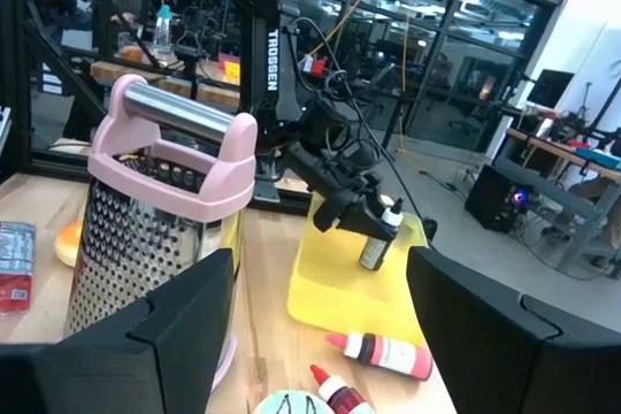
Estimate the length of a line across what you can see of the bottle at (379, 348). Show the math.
True size ~ 3.0 cm
Edges: (375, 364), (383, 337)
Size in pixels = sqrt((383 - 375)**2 + (364 - 337)**2) = 28 px
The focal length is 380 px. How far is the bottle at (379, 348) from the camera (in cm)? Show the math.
Distance from the camera = focal length * true size / size in pixels = 380 * 3.0 / 28 = 40.7 cm
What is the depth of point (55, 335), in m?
0.362
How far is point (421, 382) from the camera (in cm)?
42.6
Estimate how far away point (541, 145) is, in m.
3.307
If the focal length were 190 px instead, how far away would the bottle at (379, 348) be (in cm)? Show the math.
Distance from the camera = focal length * true size / size in pixels = 190 * 3.0 / 28 = 20.4 cm
